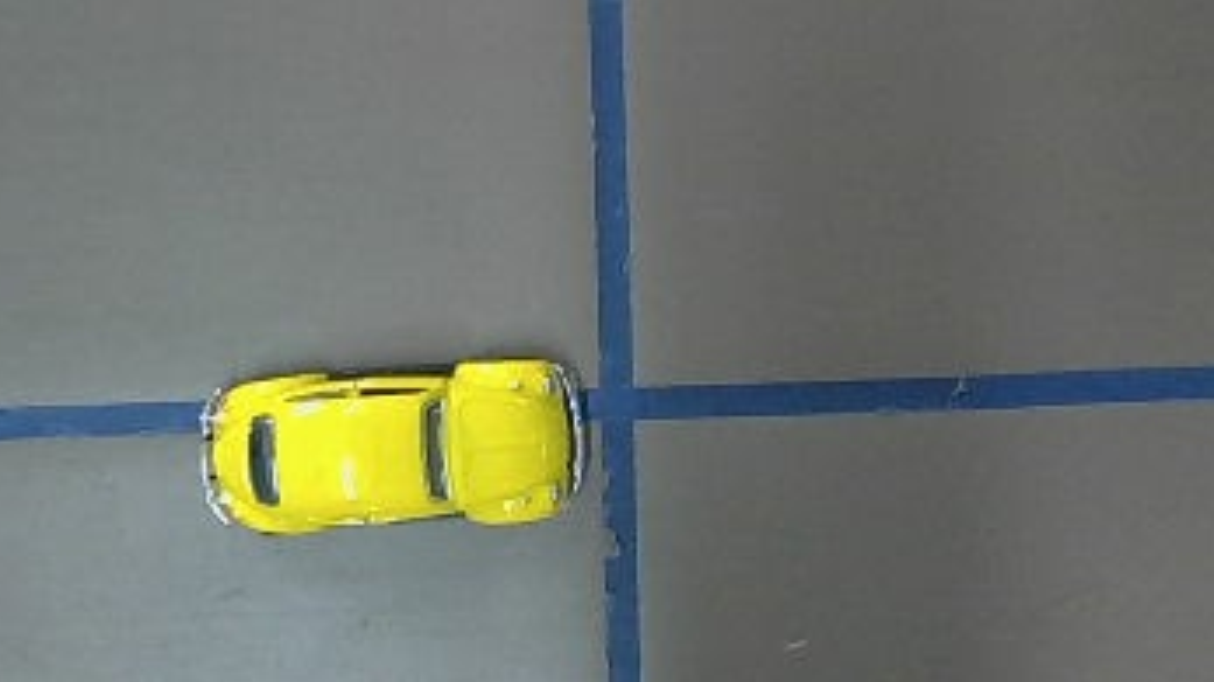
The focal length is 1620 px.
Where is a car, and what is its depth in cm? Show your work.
Pixel: (386, 449)
Edge pixels: (203, 457), (587, 436)
Size in the image = sqrt((587 - 203)^2 + (457 - 436)^2) = 385 px
Actual size: about 11.4 cm
Distance = focal length * actual size / size in the image = 1620 * 11.4 / 385 = 48.0 cm
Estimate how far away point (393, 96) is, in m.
0.494
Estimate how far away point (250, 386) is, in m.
0.485
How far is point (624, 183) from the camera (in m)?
0.490
